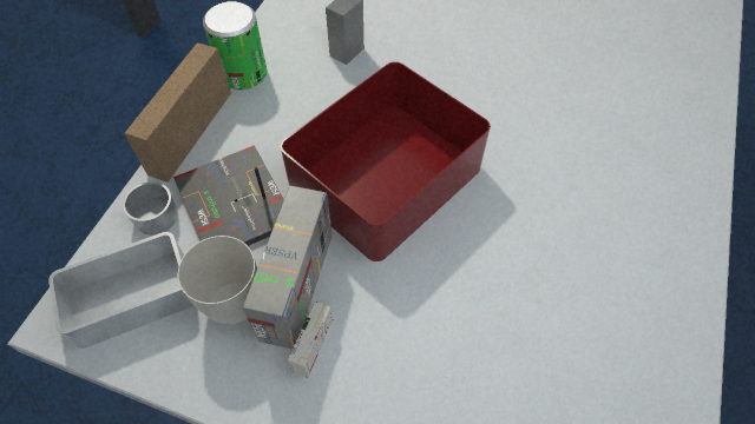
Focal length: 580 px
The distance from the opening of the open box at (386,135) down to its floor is 0.086 m.
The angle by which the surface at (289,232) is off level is 0°.
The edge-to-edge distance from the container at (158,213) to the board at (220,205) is 0.011 m.
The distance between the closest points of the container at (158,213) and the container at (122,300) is 0.031 m.
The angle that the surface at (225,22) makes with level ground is 0°.
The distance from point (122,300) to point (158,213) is 0.124 m.
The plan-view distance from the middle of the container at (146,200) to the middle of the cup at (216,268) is 0.171 m.
